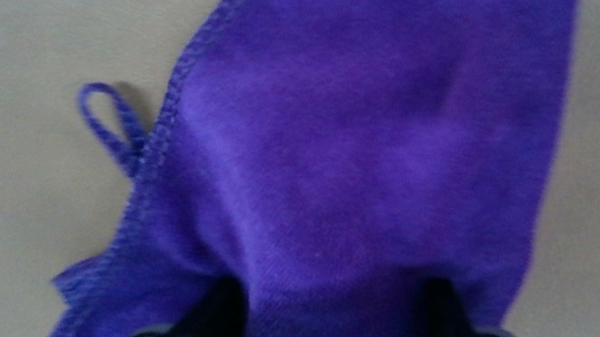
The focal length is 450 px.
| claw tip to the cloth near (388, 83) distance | 9 centimeters |
